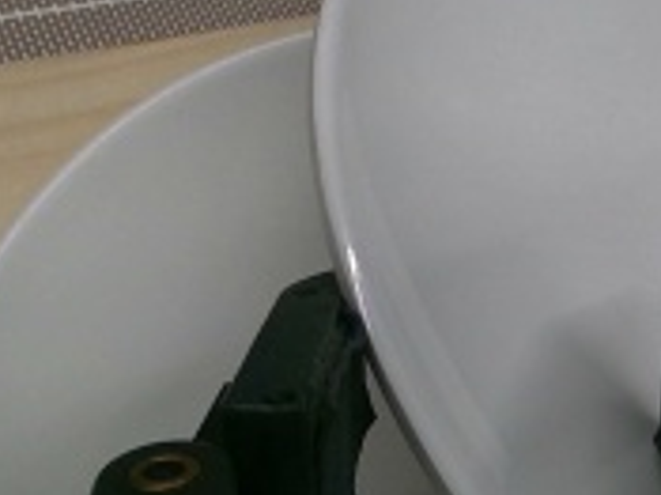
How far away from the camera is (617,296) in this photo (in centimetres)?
12.2

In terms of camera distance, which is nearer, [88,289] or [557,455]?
[557,455]

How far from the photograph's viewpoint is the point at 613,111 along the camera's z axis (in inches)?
6.10

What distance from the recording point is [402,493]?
133 mm

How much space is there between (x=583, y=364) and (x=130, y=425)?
0.237ft

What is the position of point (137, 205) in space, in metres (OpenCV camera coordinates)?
(-0.032, -0.007, 0.148)

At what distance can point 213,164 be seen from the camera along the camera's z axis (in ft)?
0.52

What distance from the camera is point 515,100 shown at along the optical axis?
142mm

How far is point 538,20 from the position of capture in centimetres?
15.6

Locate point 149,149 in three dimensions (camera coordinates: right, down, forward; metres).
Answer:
(-0.031, -0.017, 0.153)

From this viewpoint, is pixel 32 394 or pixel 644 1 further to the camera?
pixel 644 1

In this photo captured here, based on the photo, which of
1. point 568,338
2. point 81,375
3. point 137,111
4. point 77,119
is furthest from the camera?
point 77,119

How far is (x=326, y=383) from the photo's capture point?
0.08 metres

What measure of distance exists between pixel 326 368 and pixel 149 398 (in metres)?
0.06

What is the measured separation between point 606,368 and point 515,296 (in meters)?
0.02

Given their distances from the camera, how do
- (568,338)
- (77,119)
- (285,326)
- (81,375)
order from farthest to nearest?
(77,119) > (81,375) > (568,338) > (285,326)

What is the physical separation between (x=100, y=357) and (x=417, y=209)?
5.8 centimetres

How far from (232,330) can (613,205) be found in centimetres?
7.0

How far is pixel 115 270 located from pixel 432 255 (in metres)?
0.06

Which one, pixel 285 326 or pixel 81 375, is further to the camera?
pixel 81 375

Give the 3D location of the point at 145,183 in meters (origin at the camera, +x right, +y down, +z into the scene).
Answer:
(-0.031, -0.011, 0.150)

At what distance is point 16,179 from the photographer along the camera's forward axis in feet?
0.55

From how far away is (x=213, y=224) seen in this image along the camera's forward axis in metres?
0.15
